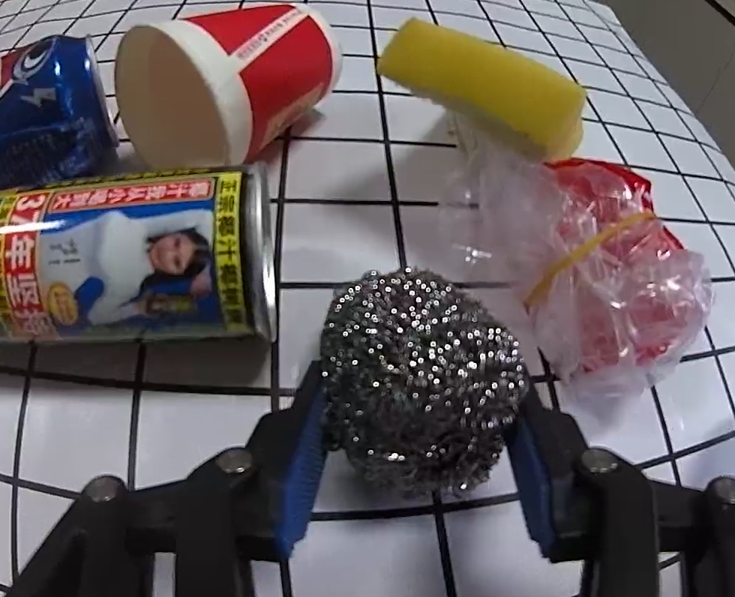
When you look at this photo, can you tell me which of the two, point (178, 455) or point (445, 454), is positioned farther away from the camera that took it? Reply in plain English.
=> Point (178, 455), by depth.
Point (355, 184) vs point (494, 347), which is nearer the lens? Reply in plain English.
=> Point (494, 347).
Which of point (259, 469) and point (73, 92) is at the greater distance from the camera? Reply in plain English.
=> I'd go with point (73, 92).
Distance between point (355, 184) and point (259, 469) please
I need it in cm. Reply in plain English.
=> They're about 13.8 centimetres apart.
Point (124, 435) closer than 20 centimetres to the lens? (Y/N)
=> Y
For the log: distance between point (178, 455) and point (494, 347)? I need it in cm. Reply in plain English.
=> Just about 10.1 centimetres.
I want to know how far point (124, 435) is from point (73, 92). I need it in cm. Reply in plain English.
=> Looks like 12.2 centimetres.
